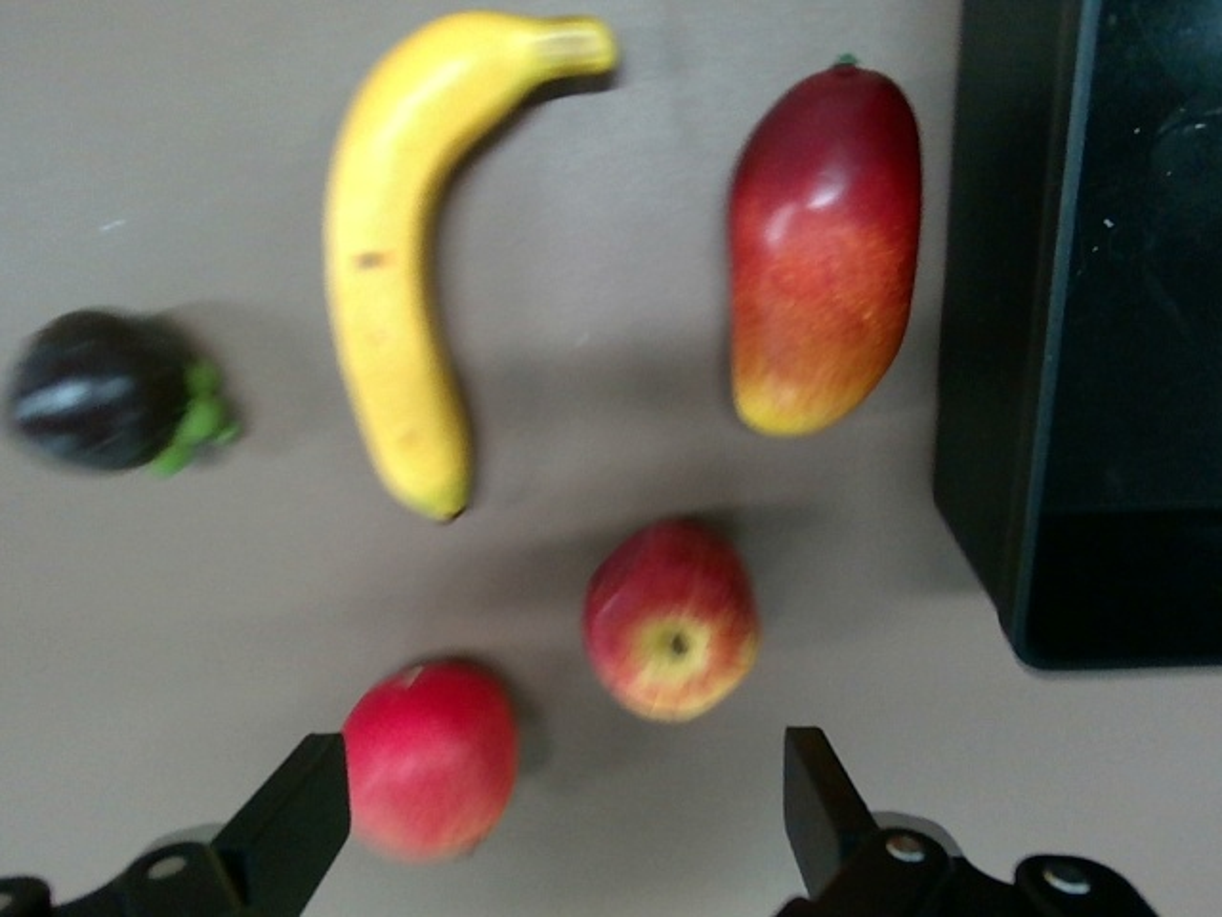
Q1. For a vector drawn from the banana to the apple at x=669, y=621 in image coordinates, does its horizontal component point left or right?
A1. right

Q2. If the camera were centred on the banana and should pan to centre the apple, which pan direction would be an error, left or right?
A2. left

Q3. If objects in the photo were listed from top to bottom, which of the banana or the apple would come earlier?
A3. the banana

